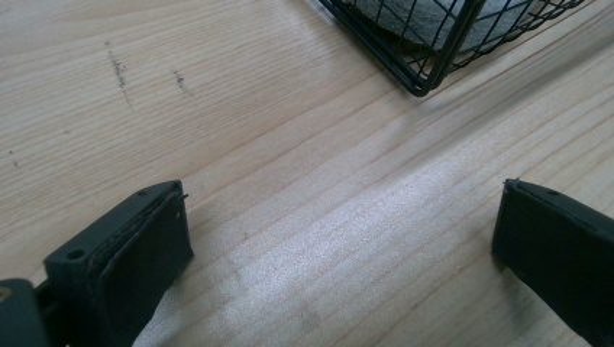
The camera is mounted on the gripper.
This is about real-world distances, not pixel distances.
(1) What's the length of the vector from the point at (31, 145) to the point at (225, 247)?
Solution: 86 mm.
(2) Looking at this photo, is the point at (284, 114) or the point at (222, 278) farther from where the picture was taken?
Solution: The point at (284, 114).
(3) Quick check: how far is the point at (49, 116) from the point at (275, 148)?
Solution: 91 mm.
(4) Which of the point at (225, 247) and the point at (49, 116) is the camera farther from?
Solution: The point at (49, 116).
(5) Could you work out the distance between the point at (284, 114) and the point at (222, 278)?
Solution: 63 mm.
